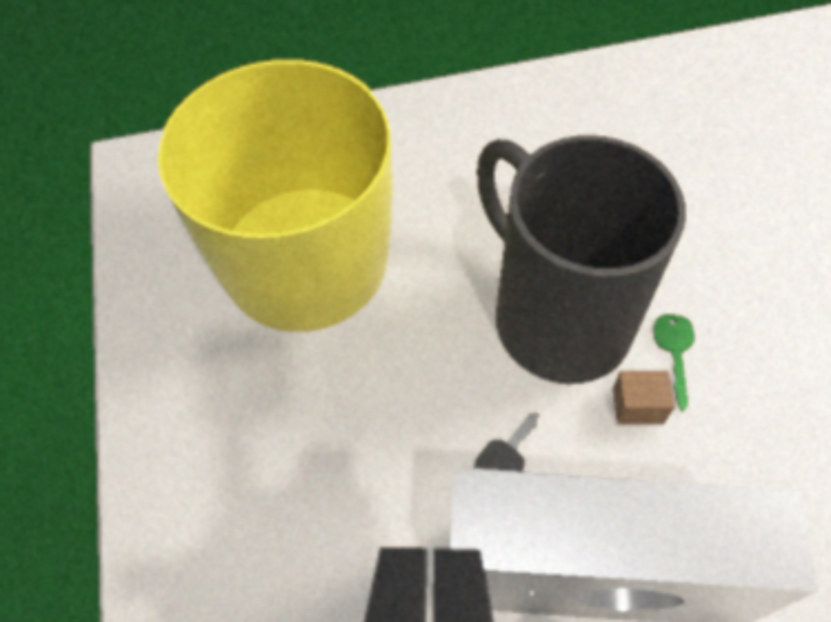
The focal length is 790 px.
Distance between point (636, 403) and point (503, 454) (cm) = 6.5
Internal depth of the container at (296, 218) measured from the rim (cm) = 9.0
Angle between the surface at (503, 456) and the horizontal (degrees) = 1
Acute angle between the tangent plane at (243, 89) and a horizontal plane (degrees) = 89
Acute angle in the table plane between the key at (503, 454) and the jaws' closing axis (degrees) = 52
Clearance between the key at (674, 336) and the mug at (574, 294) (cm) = 0.9
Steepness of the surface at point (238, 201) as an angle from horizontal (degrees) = 83
